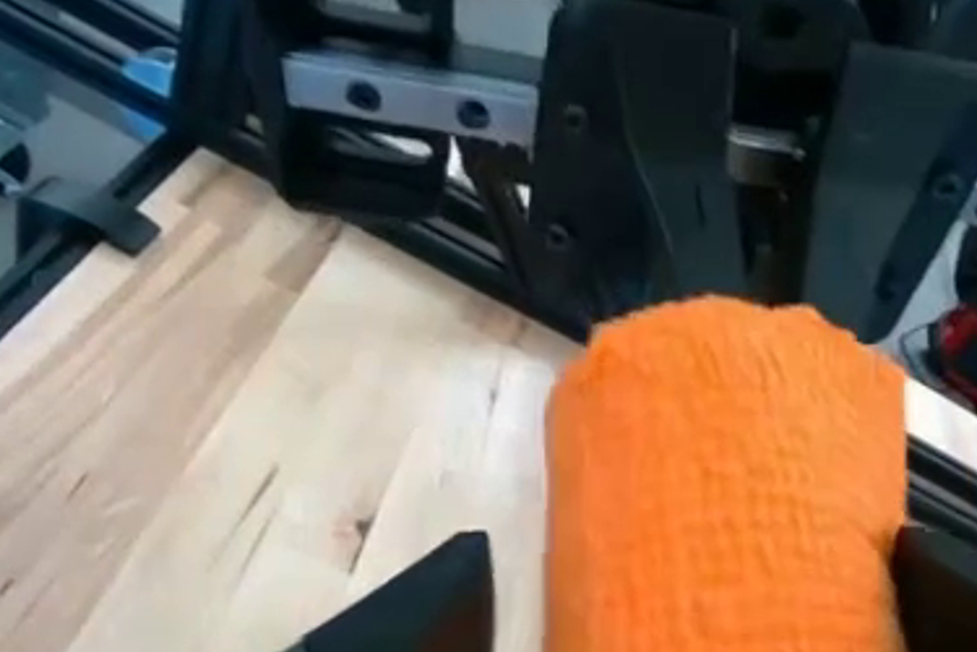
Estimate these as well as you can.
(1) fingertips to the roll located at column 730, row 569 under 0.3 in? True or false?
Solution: false
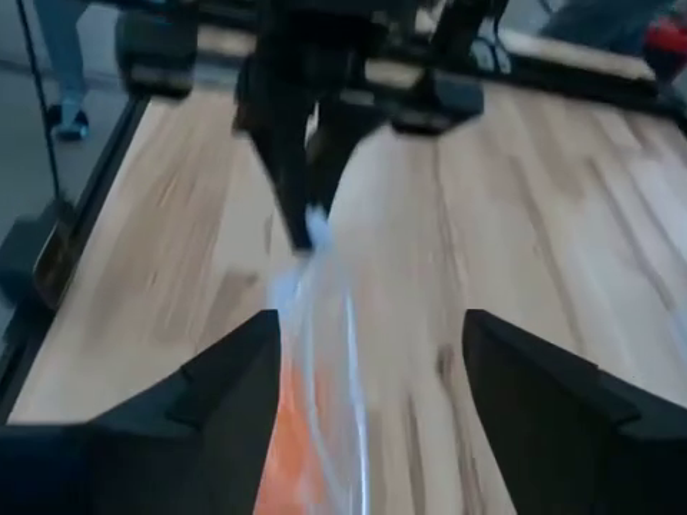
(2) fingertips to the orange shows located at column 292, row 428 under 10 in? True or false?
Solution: true
